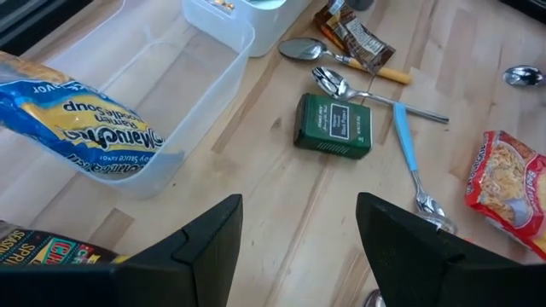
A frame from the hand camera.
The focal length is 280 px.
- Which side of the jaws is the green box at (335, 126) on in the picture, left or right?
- right
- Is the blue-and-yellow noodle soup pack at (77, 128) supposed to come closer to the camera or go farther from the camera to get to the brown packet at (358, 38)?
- farther
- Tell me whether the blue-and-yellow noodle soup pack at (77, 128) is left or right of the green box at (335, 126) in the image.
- left
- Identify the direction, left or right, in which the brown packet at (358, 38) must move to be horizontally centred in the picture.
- left
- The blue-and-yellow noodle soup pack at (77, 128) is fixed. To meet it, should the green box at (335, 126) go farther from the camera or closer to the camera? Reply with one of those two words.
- closer
